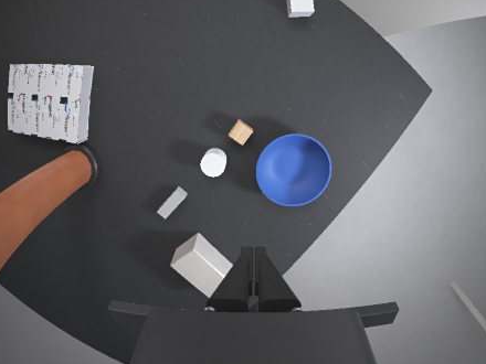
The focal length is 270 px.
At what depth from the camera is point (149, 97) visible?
15.98 inches

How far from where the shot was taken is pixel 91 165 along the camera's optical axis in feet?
1.405

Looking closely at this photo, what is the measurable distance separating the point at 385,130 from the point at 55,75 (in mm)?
579

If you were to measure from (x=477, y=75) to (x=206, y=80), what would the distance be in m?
1.756

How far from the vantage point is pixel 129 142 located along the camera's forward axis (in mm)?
433

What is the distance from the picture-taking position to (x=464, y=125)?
1.248 metres

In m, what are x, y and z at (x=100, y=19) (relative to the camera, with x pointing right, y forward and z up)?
(-0.247, 0.354, 0.276)

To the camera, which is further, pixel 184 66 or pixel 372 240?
pixel 372 240

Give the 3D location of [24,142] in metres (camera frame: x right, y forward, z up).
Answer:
(-0.460, 0.432, 0.085)

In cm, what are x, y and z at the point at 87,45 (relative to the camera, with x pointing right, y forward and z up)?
(-27.1, 37.0, 23.5)

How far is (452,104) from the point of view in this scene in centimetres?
120.8

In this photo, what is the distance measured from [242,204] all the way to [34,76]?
1.486 ft

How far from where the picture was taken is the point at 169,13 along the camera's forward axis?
1.168ft

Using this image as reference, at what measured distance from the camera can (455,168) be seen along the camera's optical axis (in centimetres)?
135.2

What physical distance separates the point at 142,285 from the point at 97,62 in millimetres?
467

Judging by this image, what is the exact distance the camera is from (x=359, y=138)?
423 mm

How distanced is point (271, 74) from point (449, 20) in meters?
0.495

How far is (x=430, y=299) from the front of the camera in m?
1.783

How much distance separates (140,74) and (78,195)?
27.1 cm
